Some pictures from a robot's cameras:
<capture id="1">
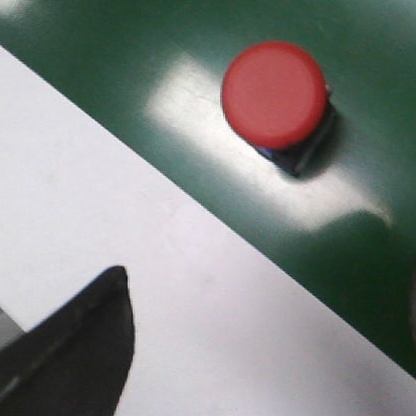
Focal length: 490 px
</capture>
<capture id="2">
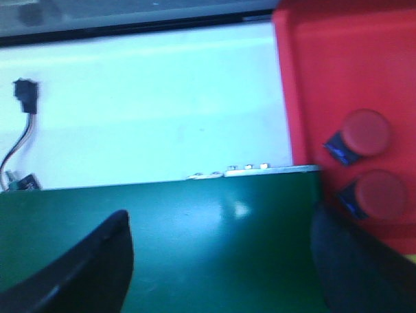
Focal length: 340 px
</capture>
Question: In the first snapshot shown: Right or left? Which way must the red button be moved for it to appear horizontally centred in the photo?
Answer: Left.

